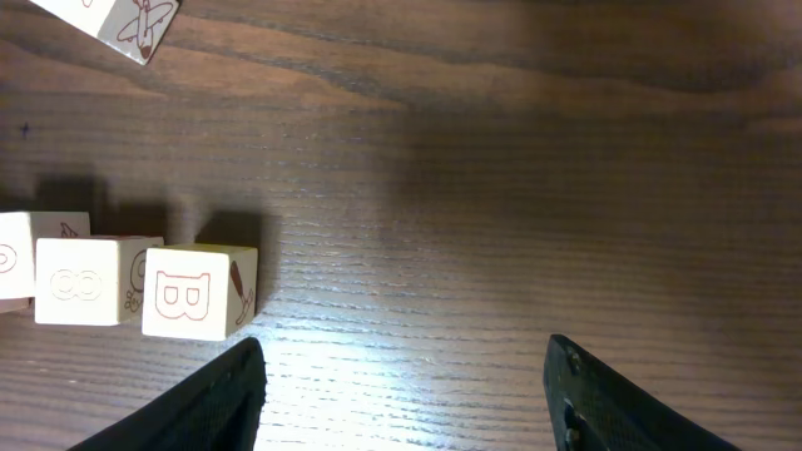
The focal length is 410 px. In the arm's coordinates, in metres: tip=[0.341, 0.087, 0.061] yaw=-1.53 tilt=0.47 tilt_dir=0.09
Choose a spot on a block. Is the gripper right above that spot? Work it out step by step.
Block: pixel (198, 274)
Going straight down, the gripper lands at: (402, 316)
Gap right in the picture ≈ -0.068 m
Gap up in the picture ≈ 0.019 m
Picture right, in the arm's axes = (cos(yaw), sin(yaw)) = (cos(-1.53), sin(-1.53)) = (0.041, -0.999)
Picture up, in the arm's axes = (-sin(yaw), cos(yaw)) = (0.999, 0.041)
Move = gap right · picture right + gap up · picture up = -0.068 · (0.041, -0.999) + 0.019 · (0.999, 0.041) = (0.016, 0.069) m
New position = tip + move = (0.341, 0.087) + (0.016, 0.069) = (0.357, 0.156) m
Distance to move = √(0.016² + 0.069²) = 0.071 m
Lined up (within 0.02 m)? 0.071 ≥ 0.02, so no
